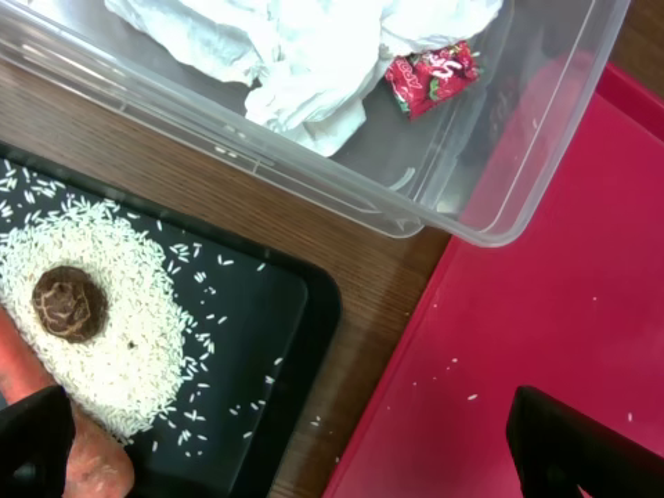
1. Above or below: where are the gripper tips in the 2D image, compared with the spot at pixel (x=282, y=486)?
above
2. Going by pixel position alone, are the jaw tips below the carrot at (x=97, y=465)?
no
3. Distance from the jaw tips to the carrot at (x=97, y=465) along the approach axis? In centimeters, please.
9.6 centimeters
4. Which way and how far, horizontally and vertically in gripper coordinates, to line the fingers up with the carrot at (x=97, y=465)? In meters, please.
0.107 meters to the left; 0.141 meters down
